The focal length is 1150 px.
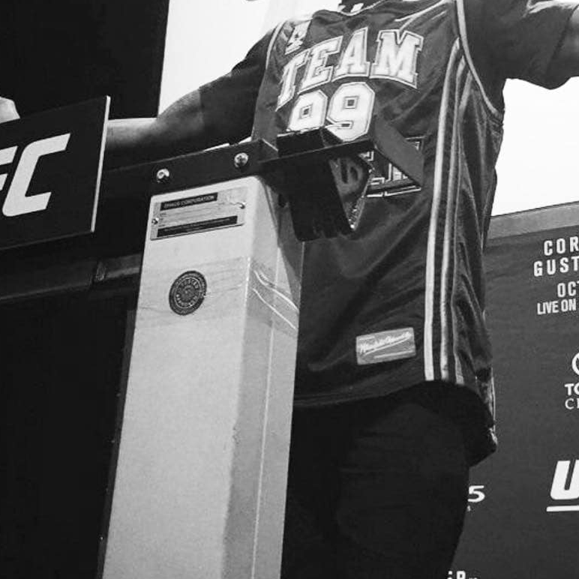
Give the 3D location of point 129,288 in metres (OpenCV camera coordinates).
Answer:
(-0.30, 0.00, 2.19)

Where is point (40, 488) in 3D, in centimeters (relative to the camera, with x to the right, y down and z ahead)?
(-48, 39, 231)

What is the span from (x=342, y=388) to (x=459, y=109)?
38 centimetres

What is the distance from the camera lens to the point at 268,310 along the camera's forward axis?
0.87 metres

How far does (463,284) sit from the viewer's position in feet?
3.97

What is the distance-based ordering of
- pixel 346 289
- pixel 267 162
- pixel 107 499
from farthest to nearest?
pixel 107 499
pixel 346 289
pixel 267 162

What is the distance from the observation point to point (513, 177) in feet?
6.57

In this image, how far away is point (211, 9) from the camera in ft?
8.10

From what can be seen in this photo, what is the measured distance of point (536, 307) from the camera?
1.99m

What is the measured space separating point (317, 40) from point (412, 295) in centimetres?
49

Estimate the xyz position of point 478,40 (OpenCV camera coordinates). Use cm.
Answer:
(24, -31, 140)

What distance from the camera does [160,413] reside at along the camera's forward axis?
0.86 meters

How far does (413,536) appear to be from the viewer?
1093mm

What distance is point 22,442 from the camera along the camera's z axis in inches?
93.3

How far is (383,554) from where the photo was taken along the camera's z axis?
3.56 ft

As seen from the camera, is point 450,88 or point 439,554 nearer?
point 439,554

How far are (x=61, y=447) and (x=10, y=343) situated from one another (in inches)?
11.2

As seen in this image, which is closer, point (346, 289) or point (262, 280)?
point (262, 280)

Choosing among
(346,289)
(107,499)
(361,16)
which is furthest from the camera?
(107,499)

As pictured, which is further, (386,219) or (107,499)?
(107,499)

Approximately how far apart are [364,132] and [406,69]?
2.01 feet

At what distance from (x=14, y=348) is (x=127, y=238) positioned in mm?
552

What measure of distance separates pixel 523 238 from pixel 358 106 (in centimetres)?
76
